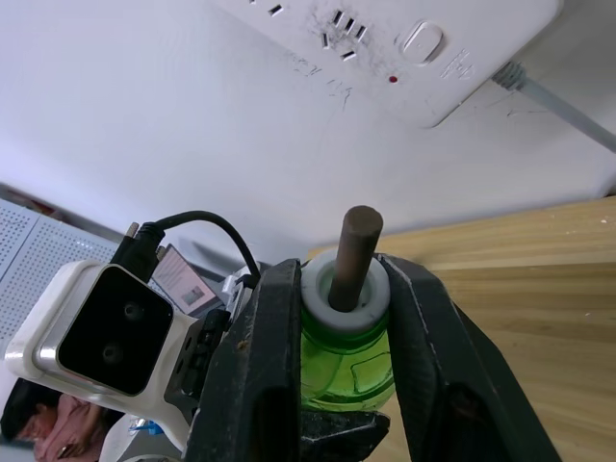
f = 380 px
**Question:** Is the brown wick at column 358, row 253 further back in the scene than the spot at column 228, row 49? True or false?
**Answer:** False.

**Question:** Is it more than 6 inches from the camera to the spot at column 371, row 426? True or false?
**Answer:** False.

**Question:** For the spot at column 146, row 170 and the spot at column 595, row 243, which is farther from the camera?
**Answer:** spot at column 146, row 170

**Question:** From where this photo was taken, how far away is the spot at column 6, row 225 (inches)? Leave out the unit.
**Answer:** 40.9

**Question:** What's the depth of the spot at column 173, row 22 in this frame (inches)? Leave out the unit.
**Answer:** 11.5

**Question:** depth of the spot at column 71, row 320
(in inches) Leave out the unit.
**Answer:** 5.3

